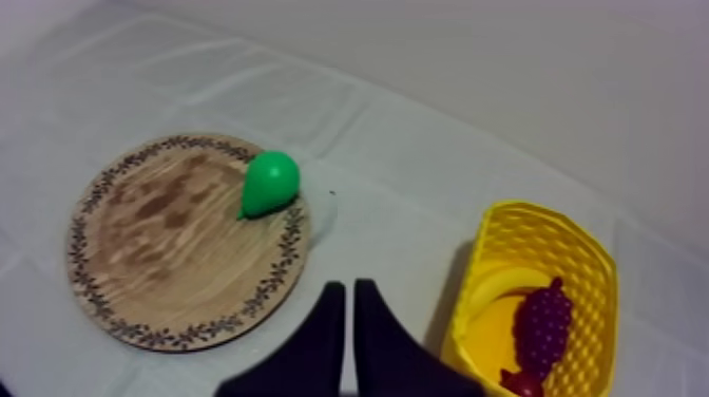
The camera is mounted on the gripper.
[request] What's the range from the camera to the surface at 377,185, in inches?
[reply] The estimated depth of the surface at 377,185 from the camera is 21.3 in.
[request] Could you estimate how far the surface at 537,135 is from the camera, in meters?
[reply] Looking through the camera, the surface at 537,135 is about 0.625 m away.
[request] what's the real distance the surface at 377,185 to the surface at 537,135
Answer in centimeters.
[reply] Taking depth into account, the surface at 377,185 and the surface at 537,135 are 29.1 cm apart.
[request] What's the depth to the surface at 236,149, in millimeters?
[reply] Measured from the camera, the surface at 236,149 is 527 mm away.
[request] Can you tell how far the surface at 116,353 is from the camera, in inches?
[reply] In camera coordinates, the surface at 116,353 has a depth of 13.5 in.
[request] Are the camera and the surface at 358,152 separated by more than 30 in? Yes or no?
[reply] No
